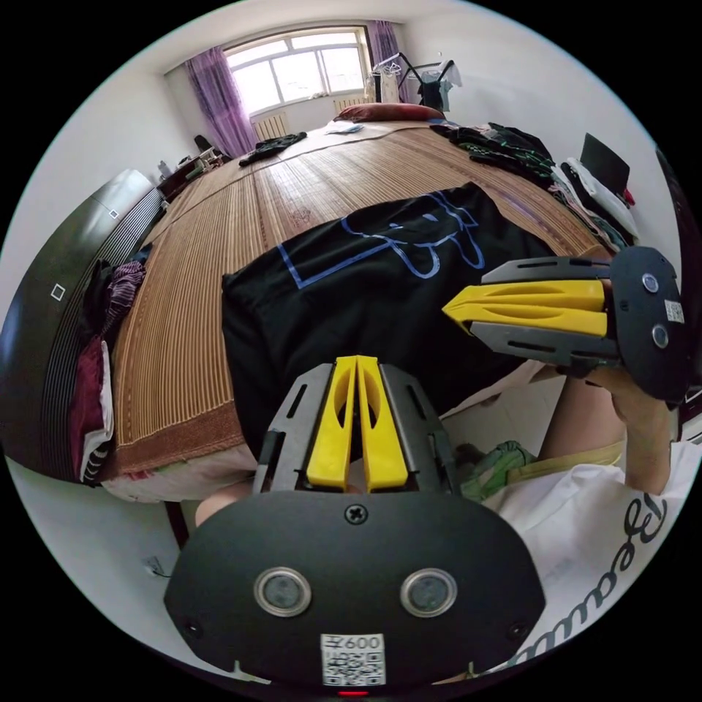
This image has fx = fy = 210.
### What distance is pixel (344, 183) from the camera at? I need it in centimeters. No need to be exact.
about 54 centimeters

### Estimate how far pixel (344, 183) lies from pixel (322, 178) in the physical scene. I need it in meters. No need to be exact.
about 0.13 meters

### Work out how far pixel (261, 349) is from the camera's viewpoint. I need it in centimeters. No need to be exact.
about 32 centimeters

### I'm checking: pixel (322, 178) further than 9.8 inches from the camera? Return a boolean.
true

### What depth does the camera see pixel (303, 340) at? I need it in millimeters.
about 299 millimeters

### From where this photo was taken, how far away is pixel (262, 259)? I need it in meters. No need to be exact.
about 0.40 meters

